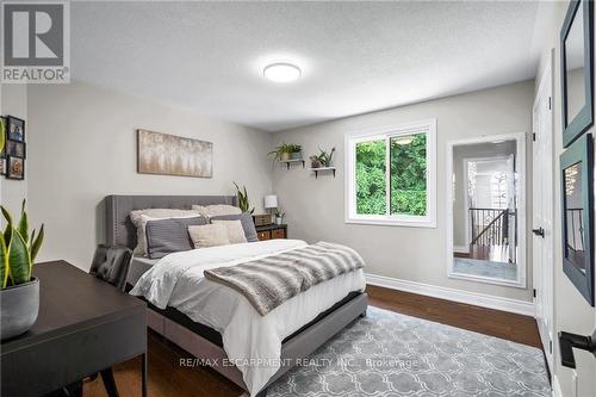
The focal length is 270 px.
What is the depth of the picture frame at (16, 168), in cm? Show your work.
Edges: (15, 157), (15, 179)
Physical span ≈ 19.8 cm
Span in pixels = 179 - 157 = 22 px
Depth = focal length * physical span / span in pixels = 270 * 19.8 / 22 = 243.0 cm
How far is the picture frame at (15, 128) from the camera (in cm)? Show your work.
Edges: (15, 116), (15, 141)
Physical span ≈ 21.6 cm
Span in pixels = 141 - 116 = 25 px
Depth = focal length * physical span / span in pixels = 270 * 21.6 / 25 = 233.3 cm
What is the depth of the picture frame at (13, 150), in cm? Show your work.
Edges: (4, 149), (25, 149)
Physical span ≈ 18.4 cm
Span in pixels = 25 - 4 = 21 px
Depth = focal length * physical span / span in pixels = 270 * 18.4 / 21 = 236.6 cm
